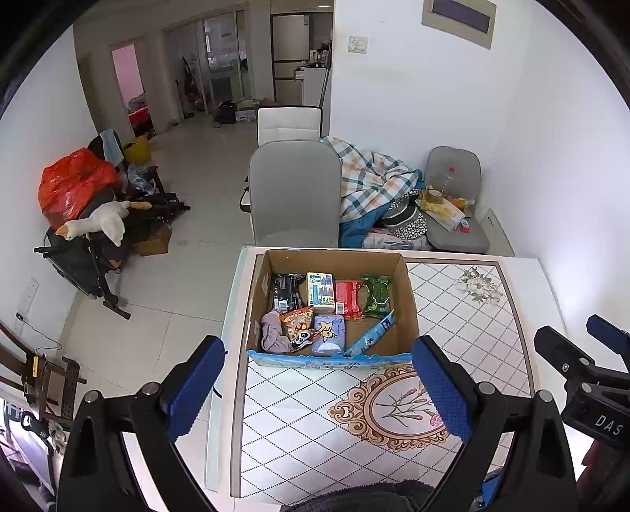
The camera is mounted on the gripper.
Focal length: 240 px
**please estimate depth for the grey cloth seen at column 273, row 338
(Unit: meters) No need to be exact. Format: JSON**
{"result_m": 0.48}

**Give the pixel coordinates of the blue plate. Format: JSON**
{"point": null}

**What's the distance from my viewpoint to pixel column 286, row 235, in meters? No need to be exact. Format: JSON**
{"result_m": 1.08}

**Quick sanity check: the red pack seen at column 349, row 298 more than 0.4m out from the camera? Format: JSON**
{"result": true}

